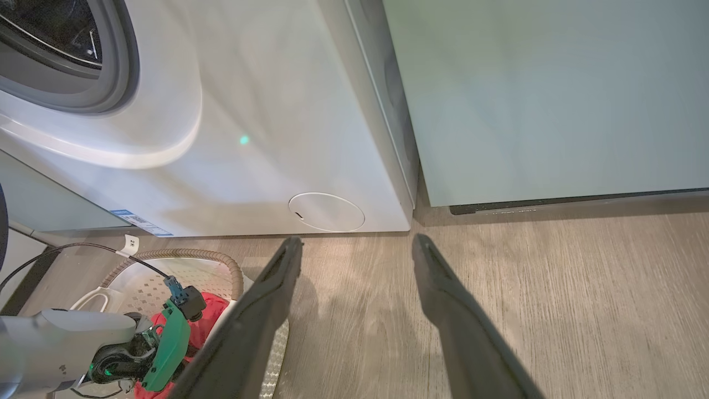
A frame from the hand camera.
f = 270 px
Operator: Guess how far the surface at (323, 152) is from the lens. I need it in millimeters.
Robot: 271 mm.
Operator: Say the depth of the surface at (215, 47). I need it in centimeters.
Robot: 19.1 cm.
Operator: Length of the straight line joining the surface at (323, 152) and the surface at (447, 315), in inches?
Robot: 8.7 in.
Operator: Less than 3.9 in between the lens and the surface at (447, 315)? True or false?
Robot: True.
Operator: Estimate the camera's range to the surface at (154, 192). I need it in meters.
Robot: 0.418 m.
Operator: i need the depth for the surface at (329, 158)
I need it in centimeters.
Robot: 27.9 cm.
